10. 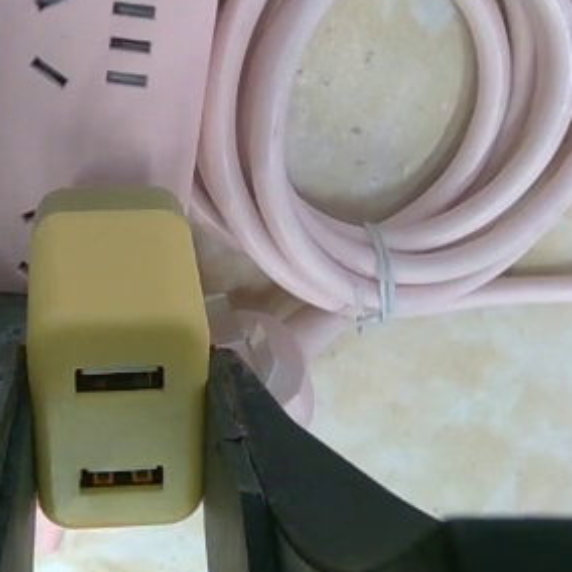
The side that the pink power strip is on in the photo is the left.
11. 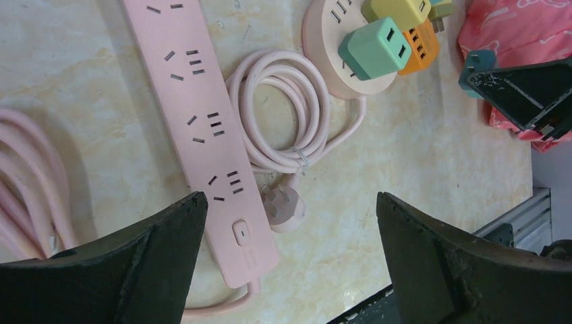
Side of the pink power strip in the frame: left.
